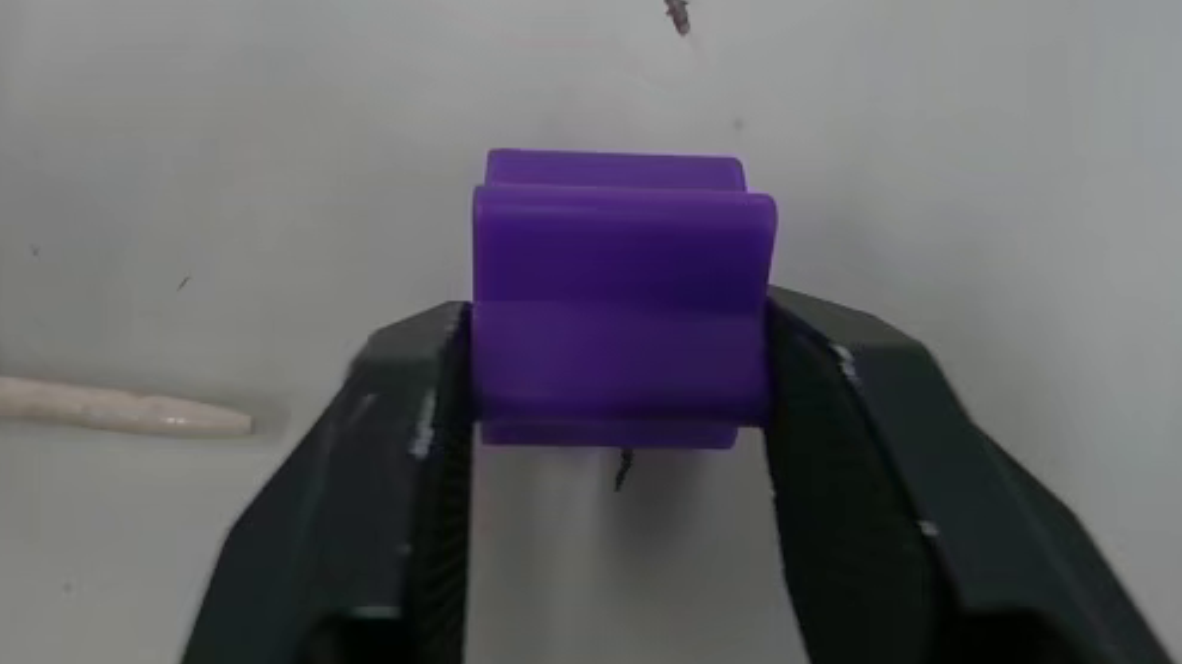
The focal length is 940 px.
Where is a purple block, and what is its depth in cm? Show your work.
Location: (624, 299)
Endpoints: (472, 295), (766, 305)
Apparent size = √((766 − 472)² + (305 − 295)²) = 294 px
Actual size ≈ 2.8 cm
Distance from the camera = focal length × actual size / apparent size = 940 × 2.8 / 294 = 9.0 cm
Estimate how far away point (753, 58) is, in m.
0.130
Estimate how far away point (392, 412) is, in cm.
7.1
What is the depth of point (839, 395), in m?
0.073
